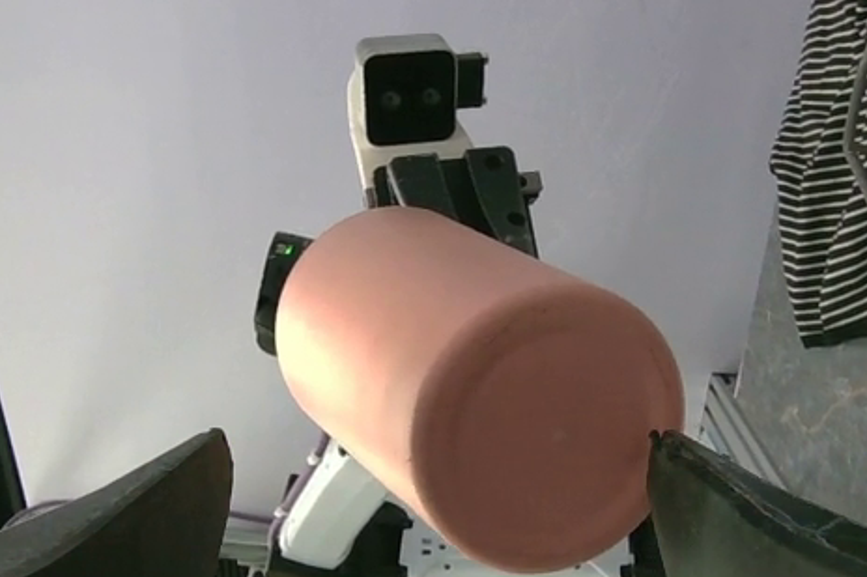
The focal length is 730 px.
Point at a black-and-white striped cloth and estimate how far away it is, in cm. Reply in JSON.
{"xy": [849, 292], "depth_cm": 52.1}
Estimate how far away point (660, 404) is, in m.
0.15
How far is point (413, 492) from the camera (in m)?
0.14
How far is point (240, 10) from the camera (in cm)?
73.7
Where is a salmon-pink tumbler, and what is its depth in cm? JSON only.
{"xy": [501, 389], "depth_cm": 13.7}
